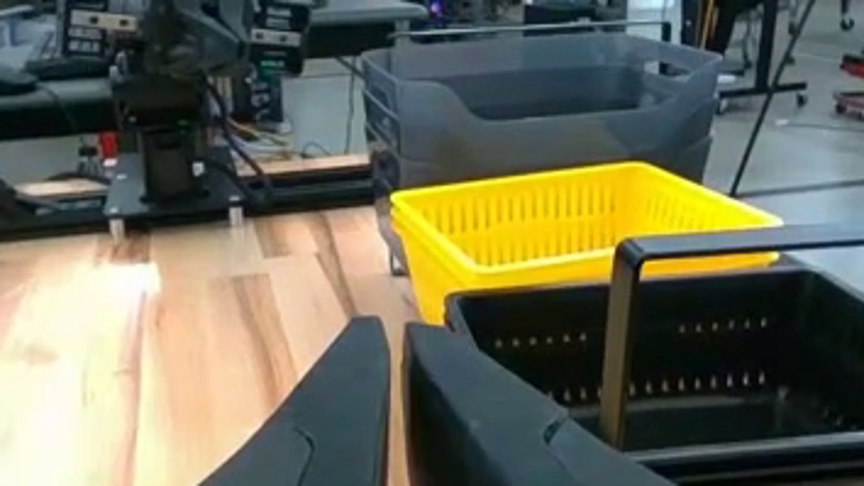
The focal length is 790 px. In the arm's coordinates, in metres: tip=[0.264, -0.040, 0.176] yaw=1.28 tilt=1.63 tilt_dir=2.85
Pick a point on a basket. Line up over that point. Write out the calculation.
Basket: at (518, 230)
Where the gripper would land: below the picture
Error right in the picture ≈ 0.093 m
Error up in the picture ≈ 0.312 m
Picture right, in the arm's axes = (cos(yaw), sin(yaw)) = (cos(1.28), sin(1.28)) = (0.287, 0.958)
Picture up, in the arm's axes = (-sin(yaw), cos(yaw)) = (-0.958, 0.287)
Move = error right × picture right + error up × picture up = 0.093 × (0.287, 0.958) + 0.312 × (-0.958, 0.287) = (-0.272, 0.179) m
Goal = tip + move = (0.264, -0.040) + (-0.272, 0.179) = (-0.008, 0.139) m
Length of the move = √((-0.272)² + 0.179²) = 0.326 m
Lined up before moving (within 0.02 m)? 0.326 ≥ 0.02, so no
